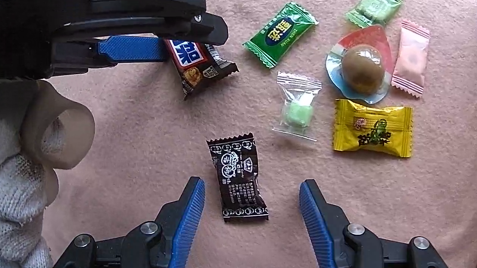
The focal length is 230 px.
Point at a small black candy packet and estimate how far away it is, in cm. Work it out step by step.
Position in the image: (239, 182)
Edge pixels: (230, 137), (245, 219)
Span in pixels = sqrt((245 - 230)**2 + (219 - 137)**2) = 83 px
True span ~ 4.7 cm
Distance from the camera = focal length * true span / span in pixels = 230 * 4.7 / 83 = 13.0 cm
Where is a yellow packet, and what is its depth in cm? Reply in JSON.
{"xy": [372, 127], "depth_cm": 10.8}
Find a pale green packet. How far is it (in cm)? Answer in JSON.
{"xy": [373, 6], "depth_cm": 12.0}
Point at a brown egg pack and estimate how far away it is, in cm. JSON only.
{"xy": [360, 69], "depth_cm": 10.8}
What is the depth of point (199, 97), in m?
0.149
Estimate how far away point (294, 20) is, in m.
0.133
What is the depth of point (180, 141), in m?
0.148
